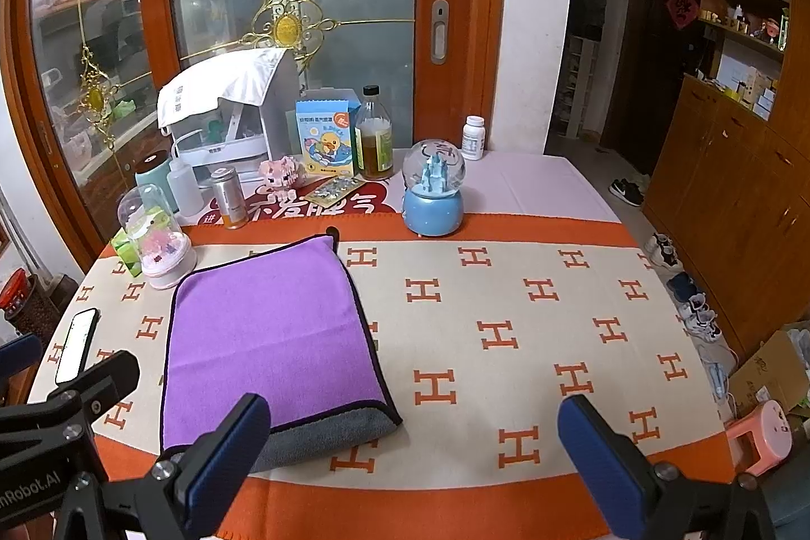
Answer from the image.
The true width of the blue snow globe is 0.086 metres.
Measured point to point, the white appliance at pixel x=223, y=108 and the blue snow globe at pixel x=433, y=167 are 0.479 metres apart.
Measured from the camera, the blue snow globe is 0.503 metres away.
